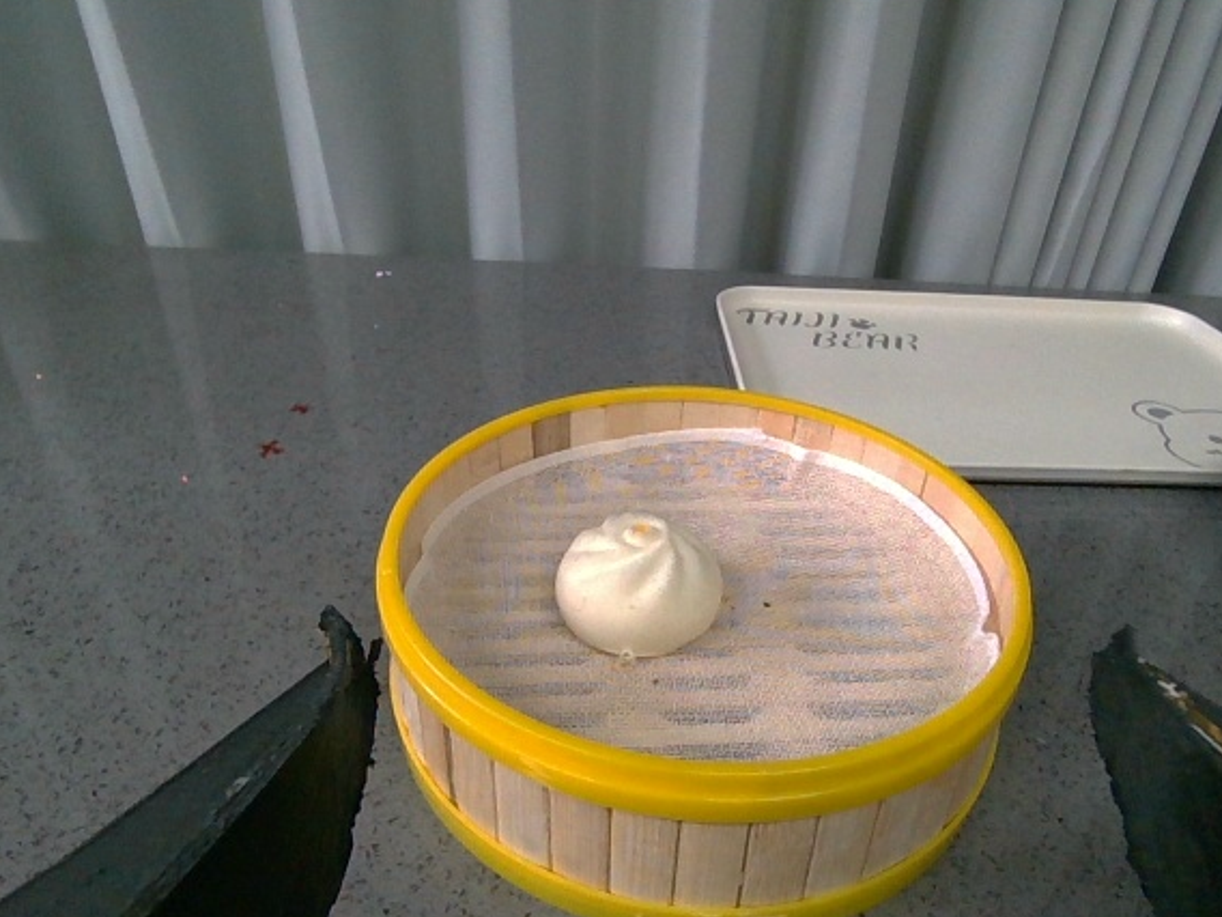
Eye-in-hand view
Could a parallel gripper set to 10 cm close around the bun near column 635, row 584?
yes
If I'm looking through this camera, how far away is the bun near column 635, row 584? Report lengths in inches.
11.3 in
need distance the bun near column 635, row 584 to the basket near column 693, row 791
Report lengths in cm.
9.2 cm
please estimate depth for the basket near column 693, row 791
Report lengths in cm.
20.6 cm
